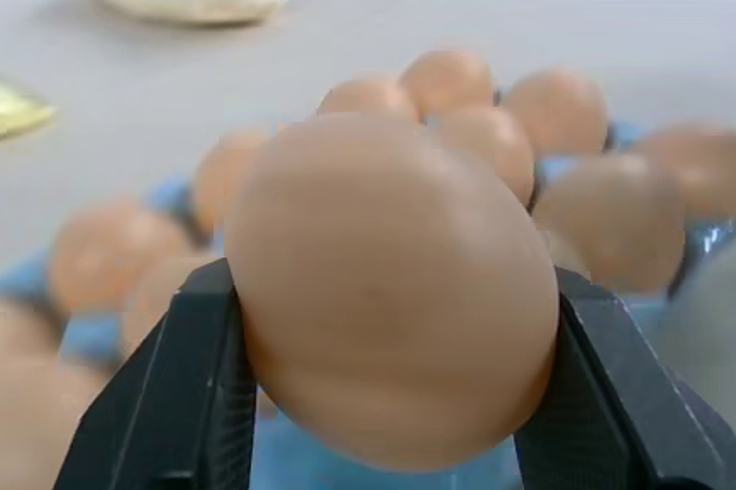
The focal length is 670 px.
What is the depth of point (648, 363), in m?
0.07
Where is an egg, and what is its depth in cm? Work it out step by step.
Pixel: (390, 265)
Edge pixels: (240, 196), (538, 394)
Apparent size = sqrt((538 - 240)^2 + (394 - 196)^2) = 358 px
True size ≈ 4.3 cm
Distance = focal length * true size / apparent size = 670 * 4.3 / 358 = 8.0 cm
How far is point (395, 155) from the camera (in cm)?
7.9
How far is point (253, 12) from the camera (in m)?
0.46
